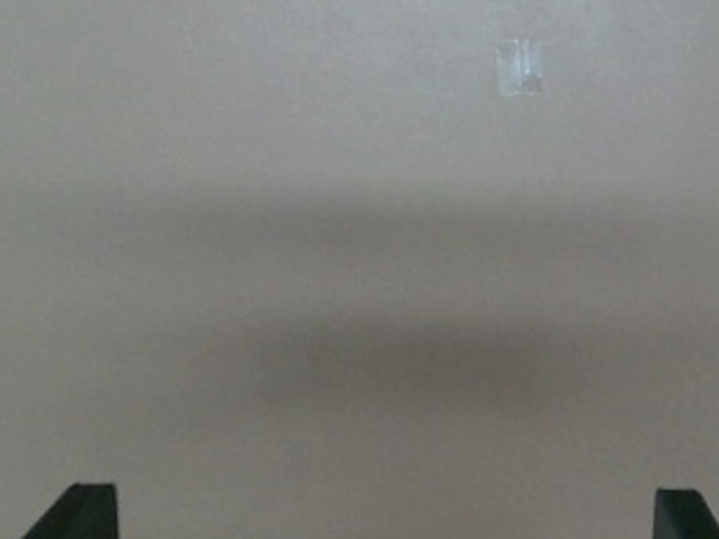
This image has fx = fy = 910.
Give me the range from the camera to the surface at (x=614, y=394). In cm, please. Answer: 52.6 cm.
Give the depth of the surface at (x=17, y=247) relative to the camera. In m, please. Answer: 0.541 m.
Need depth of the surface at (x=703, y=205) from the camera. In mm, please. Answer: 496 mm.
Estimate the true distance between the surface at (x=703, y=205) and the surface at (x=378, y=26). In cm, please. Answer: 20.9 cm.
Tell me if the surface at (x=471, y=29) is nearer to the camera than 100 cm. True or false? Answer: True.
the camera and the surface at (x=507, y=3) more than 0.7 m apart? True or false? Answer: False.
